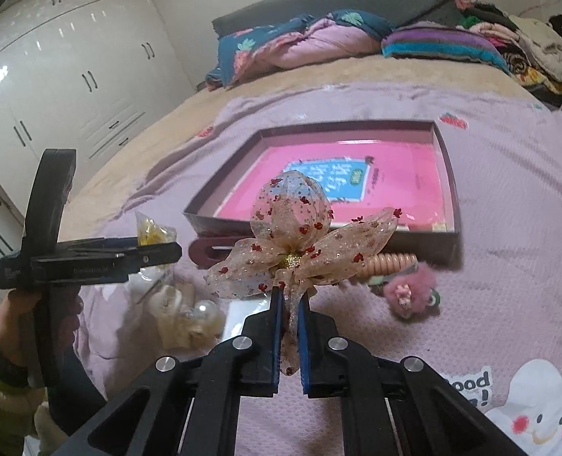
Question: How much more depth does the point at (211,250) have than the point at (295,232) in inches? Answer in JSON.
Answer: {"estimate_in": 4.3}

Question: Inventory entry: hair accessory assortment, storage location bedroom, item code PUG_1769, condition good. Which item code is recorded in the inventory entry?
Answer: PUG_1769

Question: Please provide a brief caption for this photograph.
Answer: A black gripper reaches over hair accessories and an open box on a bed.

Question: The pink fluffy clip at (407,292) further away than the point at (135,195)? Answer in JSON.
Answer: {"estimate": false}

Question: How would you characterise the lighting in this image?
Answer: The lighting is soft and fairly even, without harsh shadows across the bed.

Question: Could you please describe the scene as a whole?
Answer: The view shows a bed with a pale lilac patterned cover, on which an open box with a pink interior and several small accessories are arranged. Black gripper jaws extend from the bottom edge near a sheer, speckled bow, and another black device is held by a hand at the left. White cabinets, pillows and folded textiles are visible in the background.

